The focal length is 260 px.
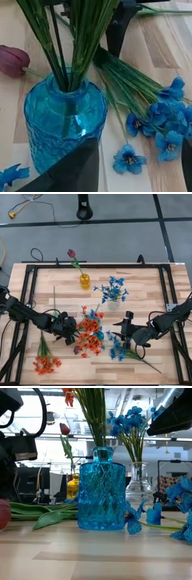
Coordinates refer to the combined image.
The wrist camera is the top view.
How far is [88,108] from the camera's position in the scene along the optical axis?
19.2cm

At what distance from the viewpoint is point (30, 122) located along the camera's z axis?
19.6cm

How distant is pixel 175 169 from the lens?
0.883 feet

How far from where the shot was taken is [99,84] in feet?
1.095

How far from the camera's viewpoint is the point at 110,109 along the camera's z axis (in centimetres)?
31.2

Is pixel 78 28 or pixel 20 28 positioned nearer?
pixel 78 28

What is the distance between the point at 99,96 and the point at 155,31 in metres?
0.270

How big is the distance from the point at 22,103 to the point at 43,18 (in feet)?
0.579

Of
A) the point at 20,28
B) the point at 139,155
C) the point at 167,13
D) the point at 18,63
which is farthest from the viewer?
the point at 167,13

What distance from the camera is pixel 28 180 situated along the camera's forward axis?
0.808ft

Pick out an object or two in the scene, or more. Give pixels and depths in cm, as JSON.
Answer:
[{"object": "blue flower spray", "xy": [174, 120], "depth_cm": 27.9}, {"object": "blue vase", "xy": [62, 120], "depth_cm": 19.1}]

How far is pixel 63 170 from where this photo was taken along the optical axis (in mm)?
74

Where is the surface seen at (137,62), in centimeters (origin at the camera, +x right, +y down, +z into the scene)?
(6.1, -4.8, 37.3)

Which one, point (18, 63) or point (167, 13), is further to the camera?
point (167, 13)

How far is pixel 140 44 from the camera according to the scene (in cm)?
40.0

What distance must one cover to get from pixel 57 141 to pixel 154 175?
12.2 cm

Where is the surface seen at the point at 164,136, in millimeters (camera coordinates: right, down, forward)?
(77, 45, 280)

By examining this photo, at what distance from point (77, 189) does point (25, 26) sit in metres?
0.363
